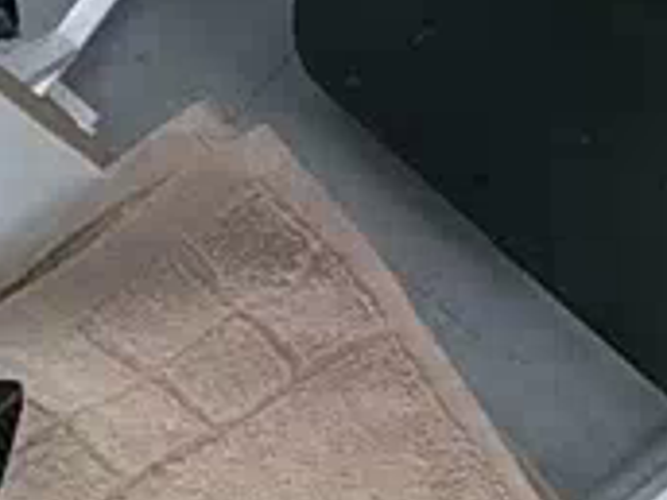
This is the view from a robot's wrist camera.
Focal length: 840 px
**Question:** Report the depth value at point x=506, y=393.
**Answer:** 123 cm

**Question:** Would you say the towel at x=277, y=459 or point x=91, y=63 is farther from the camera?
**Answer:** point x=91, y=63

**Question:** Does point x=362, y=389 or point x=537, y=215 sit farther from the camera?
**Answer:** point x=537, y=215

